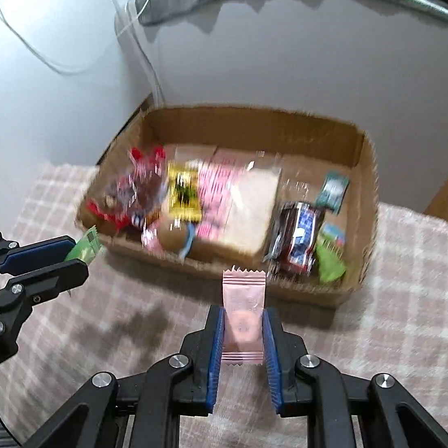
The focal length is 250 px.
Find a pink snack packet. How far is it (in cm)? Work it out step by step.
Position in the image: (242, 314)
Opposite edges: (241, 361), (244, 270)
Span in the image = √((244 - 241)² + (361 - 270)²) = 91 px
Physical span ≈ 4.8 cm
Depth = focal length × physical span / span in the image = 250 × 4.8 / 91 = 13.2 cm
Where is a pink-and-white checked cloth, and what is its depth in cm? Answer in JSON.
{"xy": [422, 297], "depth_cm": 19.0}
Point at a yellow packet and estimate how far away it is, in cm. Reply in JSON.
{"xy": [183, 194], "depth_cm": 20.2}
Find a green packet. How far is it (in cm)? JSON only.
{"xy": [86, 246], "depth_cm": 13.8}
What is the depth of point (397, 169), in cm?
64.3
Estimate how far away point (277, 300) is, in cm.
21.3
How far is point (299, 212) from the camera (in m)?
0.212
